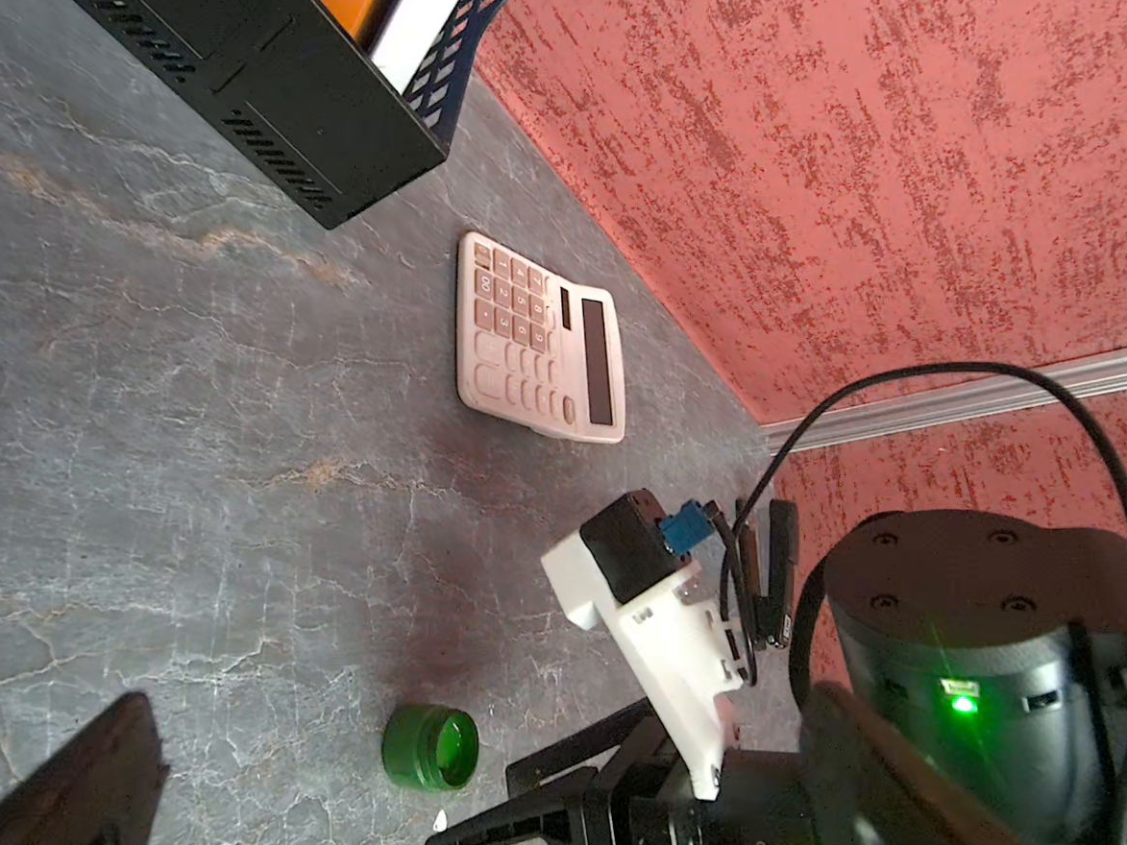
Input: The green paint jar located at <431, 735> and the calculator: which one is nearer to the camera? Answer in a sentence.
Output: I'd say the green paint jar.
Input: Actual length of the green paint jar located at <431, 735>, please. Tell me briefly.
Output: About 4.4 cm, I think.
